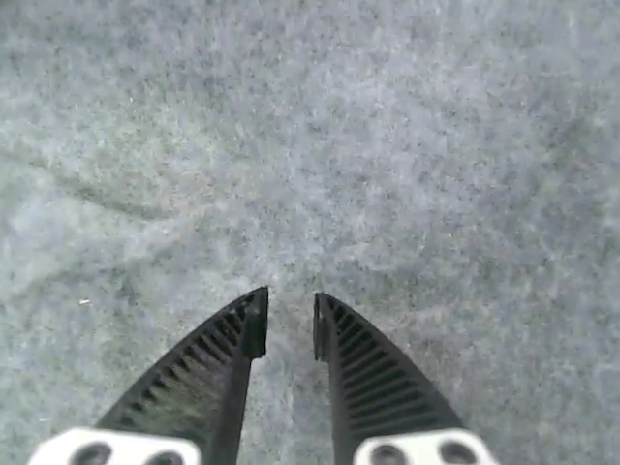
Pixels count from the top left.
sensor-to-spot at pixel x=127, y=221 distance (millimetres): 150
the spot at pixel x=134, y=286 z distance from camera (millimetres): 148
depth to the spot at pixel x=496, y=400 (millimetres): 143
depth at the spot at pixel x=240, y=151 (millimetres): 155
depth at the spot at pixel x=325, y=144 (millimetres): 156
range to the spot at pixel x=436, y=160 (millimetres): 155
